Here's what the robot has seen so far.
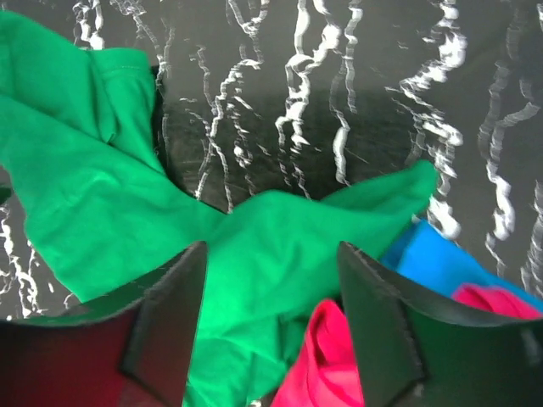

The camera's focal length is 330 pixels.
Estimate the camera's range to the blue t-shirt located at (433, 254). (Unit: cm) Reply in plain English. Close to 26.6 centimetres.
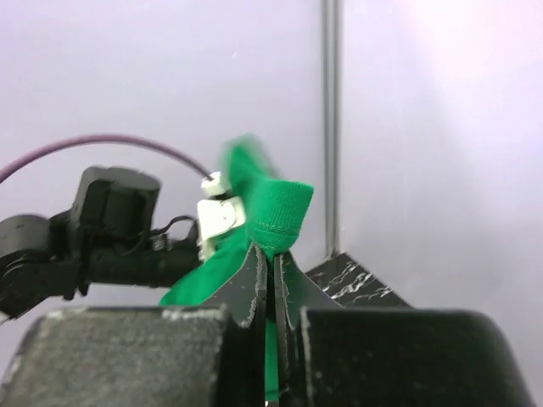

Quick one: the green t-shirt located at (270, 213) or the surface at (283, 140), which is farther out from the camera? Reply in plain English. It would be the surface at (283, 140).
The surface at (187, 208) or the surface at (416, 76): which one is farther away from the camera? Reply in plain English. My answer is the surface at (187, 208).
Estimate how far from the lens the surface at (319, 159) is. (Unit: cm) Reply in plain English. Approximately 83.5 centimetres.
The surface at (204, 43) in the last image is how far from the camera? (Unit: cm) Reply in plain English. It's about 57.8 centimetres away.
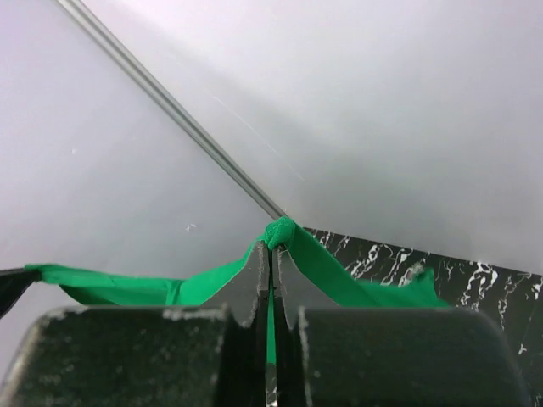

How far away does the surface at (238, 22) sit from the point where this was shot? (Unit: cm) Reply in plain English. The surface at (238, 22) sits about 44.7 centimetres away.
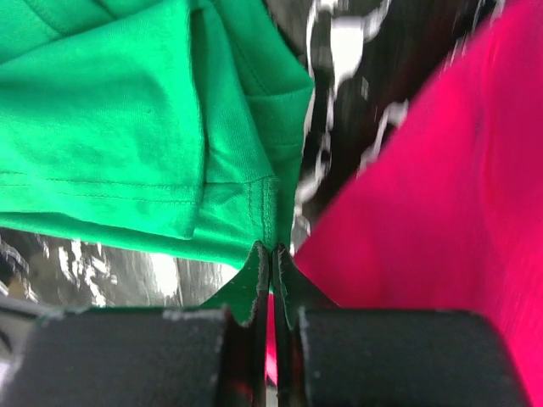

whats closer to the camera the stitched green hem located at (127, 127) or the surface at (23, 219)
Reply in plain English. Pretty sure it's the stitched green hem located at (127, 127).
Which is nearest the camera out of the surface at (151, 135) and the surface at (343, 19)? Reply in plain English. Going with the surface at (343, 19).
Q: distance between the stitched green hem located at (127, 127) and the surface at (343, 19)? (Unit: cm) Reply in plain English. roughly 10.7 centimetres
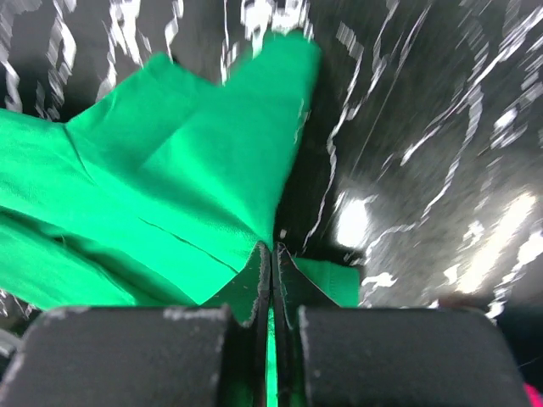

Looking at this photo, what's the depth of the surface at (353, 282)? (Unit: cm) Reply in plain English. 25.0 centimetres from the camera.
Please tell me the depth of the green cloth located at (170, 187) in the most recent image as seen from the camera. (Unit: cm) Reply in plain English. Around 20.8 centimetres.
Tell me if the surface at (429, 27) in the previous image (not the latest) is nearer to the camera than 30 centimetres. Yes.
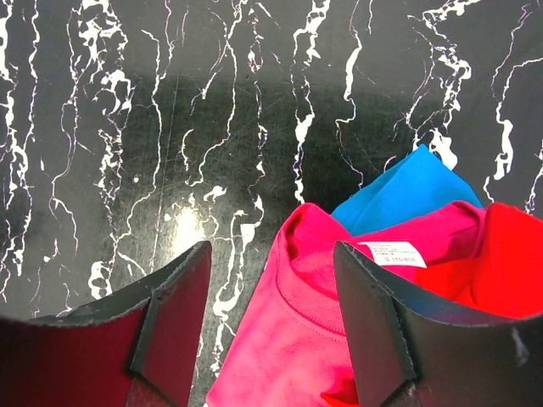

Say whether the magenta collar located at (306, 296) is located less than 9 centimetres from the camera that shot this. No.
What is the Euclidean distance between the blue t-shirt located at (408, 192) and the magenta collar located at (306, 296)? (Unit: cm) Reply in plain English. Around 11.3 centimetres.
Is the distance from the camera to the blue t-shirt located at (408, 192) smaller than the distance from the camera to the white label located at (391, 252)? No.
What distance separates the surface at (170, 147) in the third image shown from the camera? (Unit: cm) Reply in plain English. 79.1 centimetres.
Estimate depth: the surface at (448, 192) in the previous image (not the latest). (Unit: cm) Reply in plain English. It's roughly 21.6 centimetres from the lens.
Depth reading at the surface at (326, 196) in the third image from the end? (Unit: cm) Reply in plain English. Its depth is about 17.6 centimetres.
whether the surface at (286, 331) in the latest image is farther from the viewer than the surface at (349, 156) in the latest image No.
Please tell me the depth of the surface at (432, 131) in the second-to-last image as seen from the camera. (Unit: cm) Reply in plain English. That's 20.7 centimetres.
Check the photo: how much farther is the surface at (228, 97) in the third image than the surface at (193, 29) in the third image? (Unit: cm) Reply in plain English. Around 10.7 centimetres, I think.
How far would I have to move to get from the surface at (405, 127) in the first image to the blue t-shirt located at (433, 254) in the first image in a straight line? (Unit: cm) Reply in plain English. Roughly 11.4 centimetres in a straight line.
